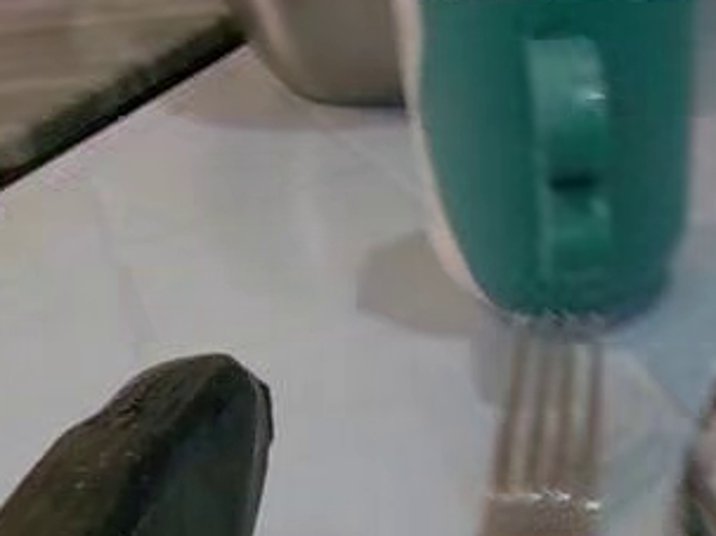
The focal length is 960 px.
<question>The mug at pixel (554, 123) from the fork at pixel (530, 499), distance? Roughly is fine.</question>
<answer>Roughly 8 centimetres</answer>
<question>Hey, which is nearer the camera, the surface at (358, 303) or the mug at pixel (554, 123)?</question>
<answer>The mug at pixel (554, 123)</answer>
<question>The surface at (365, 192) is it farther from camera than the surface at (622, 43)? (Y/N)</question>
<answer>Y</answer>
<question>What distance is there between the surface at (43, 244) and the surface at (362, 515)? Roughly is fine.</question>
<answer>Roughly 22 centimetres</answer>
<question>The surface at (358, 303) to the surface at (249, 225), how far? Roughly is fine.</question>
<answer>Roughly 9 centimetres</answer>
<question>Check if the surface at (43, 244) is closer to camera than the surface at (591, 102). (Y/N)</question>
<answer>N</answer>
<question>Which is further off, the surface at (249, 225) or the fork at pixel (530, 499)?</question>
<answer>The surface at (249, 225)</answer>
